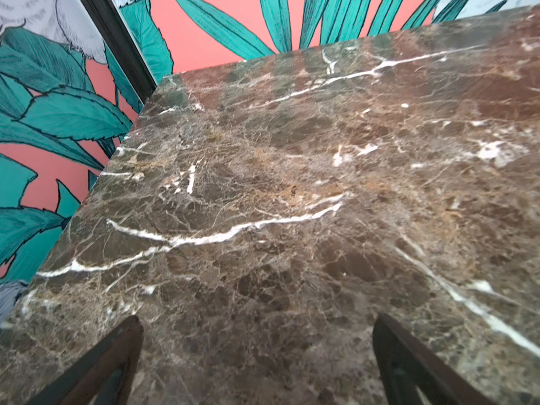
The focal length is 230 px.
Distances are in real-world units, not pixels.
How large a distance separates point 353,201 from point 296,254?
0.063 m

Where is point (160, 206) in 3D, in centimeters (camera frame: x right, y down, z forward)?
(-11.1, 0.3, 23.1)

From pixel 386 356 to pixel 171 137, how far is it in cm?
29.6

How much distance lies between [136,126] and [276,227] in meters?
0.268

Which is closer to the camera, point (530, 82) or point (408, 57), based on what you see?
point (530, 82)

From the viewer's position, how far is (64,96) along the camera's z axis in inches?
11.58

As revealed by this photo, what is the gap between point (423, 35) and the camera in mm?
324

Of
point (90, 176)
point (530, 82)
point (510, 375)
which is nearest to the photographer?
point (510, 375)

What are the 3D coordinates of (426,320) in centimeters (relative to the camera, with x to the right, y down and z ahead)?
(8.8, 6.2, 14.4)

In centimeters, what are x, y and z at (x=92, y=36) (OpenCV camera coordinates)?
(-27.4, -23.9, 33.8)

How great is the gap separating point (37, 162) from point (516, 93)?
0.509 m

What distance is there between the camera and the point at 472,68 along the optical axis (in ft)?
0.870

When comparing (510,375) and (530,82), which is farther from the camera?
(530,82)

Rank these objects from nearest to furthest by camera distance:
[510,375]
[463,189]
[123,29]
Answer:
[510,375] → [463,189] → [123,29]

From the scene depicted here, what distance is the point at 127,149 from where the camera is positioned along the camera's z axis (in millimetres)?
298

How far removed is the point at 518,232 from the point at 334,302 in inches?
4.89

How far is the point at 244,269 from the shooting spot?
17.8 centimetres

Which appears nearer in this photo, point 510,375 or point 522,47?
point 510,375

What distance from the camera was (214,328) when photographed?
159 mm

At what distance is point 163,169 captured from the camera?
263 millimetres

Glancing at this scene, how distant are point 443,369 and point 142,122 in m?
0.383

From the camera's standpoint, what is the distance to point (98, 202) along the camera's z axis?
250 mm

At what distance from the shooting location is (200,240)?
7.86 inches
